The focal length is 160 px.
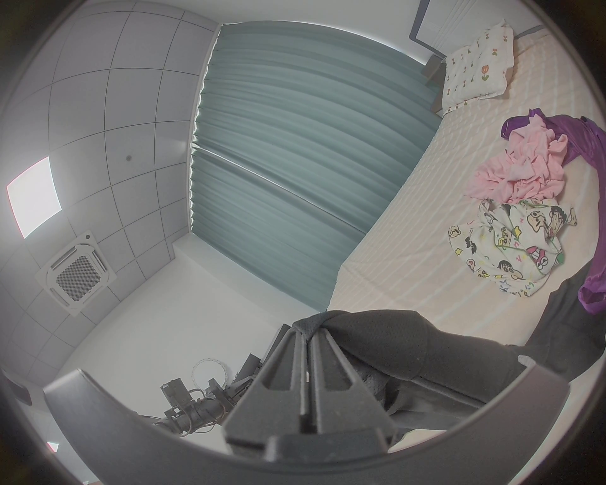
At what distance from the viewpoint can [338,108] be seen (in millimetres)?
1176

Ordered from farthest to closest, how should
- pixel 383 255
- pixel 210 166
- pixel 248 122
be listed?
pixel 210 166 → pixel 248 122 → pixel 383 255

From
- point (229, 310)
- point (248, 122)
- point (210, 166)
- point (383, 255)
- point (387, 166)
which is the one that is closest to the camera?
point (383, 255)

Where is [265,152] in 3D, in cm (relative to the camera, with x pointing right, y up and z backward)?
(-40.0, 98.1, -160.8)

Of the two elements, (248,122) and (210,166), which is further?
(210,166)

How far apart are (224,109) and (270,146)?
2.585 ft

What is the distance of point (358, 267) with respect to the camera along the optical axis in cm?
109.3

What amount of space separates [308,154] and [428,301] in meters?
1.542

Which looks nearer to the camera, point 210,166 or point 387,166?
point 387,166

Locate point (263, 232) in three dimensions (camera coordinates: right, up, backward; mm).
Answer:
(-537, 147, -2206)

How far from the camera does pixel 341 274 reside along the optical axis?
141.3 cm

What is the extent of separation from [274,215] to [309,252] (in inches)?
25.80

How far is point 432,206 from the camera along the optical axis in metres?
0.568

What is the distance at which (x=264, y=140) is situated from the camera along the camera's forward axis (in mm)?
1543

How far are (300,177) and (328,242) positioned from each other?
2.655 feet

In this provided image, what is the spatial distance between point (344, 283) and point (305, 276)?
4.012 ft

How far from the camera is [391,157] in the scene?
1.245 m

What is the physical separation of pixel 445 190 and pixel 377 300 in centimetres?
53.4

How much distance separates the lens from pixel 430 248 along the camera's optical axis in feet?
1.556

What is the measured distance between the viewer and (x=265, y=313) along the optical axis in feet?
7.864

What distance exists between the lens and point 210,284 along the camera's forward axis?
256.5cm

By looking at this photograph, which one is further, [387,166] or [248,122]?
[248,122]

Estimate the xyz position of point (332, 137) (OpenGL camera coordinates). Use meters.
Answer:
(0.280, 0.969, -1.329)
